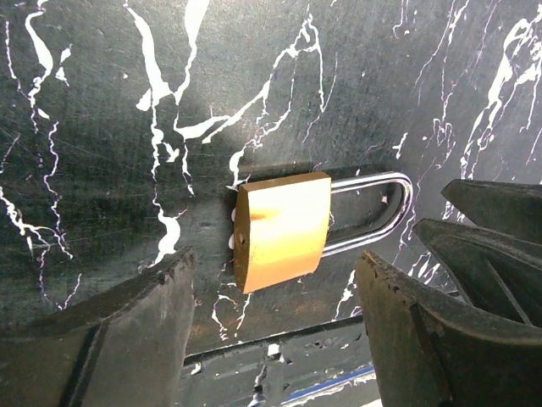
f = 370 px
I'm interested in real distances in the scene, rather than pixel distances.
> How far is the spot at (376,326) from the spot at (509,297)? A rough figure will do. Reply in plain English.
roughly 9 cm
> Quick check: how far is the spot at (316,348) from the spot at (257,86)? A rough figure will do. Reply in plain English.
I get 20 cm.
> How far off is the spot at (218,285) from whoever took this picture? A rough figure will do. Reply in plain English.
19 cm from the camera.
